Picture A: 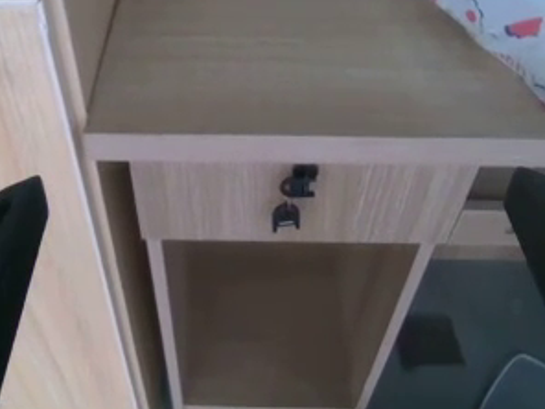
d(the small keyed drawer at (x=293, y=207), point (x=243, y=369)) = 51.8 cm.
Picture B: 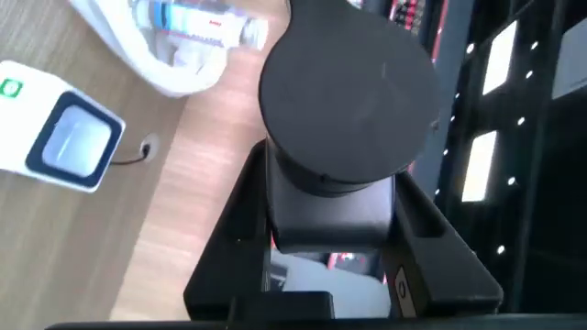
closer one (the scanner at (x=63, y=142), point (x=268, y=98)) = Point (x=268, y=98).
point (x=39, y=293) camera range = 39.5 cm.
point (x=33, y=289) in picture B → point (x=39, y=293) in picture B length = 1.2 cm.
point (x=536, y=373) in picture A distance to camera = 111.5 cm.
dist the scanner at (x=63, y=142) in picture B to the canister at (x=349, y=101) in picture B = 33.9 cm.
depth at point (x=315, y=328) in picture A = 101.3 cm.
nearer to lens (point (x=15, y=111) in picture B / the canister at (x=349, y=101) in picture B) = The canister at (x=349, y=101) in picture B.
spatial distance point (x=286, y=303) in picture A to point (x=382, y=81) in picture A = 59.0 cm.
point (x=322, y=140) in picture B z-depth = 6.1 cm.
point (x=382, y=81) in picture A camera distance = 51.9 cm.
